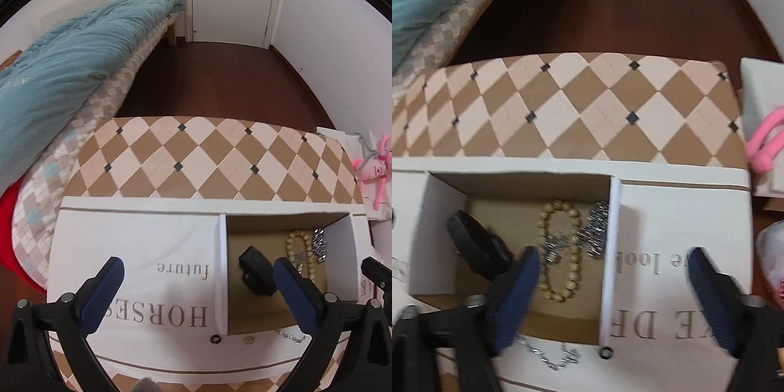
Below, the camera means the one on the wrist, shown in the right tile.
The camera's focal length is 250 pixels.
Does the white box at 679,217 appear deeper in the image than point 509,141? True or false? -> false
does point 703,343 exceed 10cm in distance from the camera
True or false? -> true
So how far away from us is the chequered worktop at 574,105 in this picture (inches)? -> 11.1in
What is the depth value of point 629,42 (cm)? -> 89.4cm
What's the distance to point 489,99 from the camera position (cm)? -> 30.6cm
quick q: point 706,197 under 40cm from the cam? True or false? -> true
